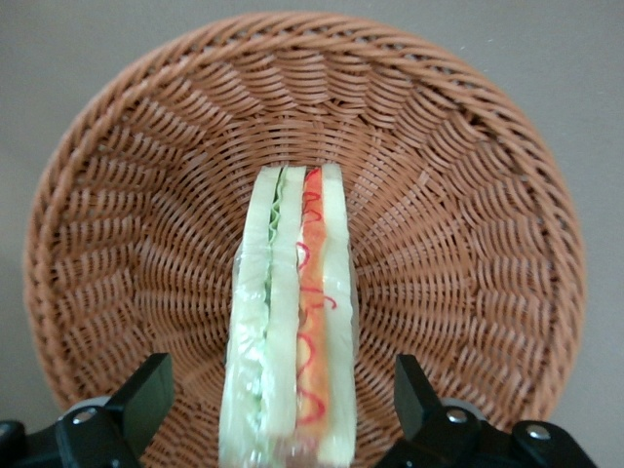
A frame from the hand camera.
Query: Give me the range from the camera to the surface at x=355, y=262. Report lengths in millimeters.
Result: Approximately 237 mm
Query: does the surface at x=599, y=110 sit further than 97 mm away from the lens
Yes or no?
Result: Yes
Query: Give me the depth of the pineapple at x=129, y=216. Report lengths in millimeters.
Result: No pineapple visible
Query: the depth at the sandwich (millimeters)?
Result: Approximately 154 mm
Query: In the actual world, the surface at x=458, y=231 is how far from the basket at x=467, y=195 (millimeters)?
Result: Approximately 24 mm
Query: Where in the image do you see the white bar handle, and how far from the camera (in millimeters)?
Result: No white bar handle visible
